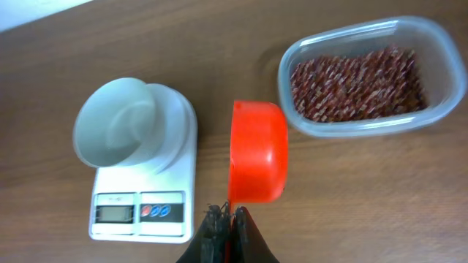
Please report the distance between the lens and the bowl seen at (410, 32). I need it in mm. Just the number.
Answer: 244
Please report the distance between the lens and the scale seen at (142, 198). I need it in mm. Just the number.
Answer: 318
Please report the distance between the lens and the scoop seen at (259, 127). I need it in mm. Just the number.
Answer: 97
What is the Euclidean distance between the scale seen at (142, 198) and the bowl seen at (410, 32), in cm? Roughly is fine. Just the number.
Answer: 37
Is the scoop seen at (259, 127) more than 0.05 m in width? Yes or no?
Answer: No.
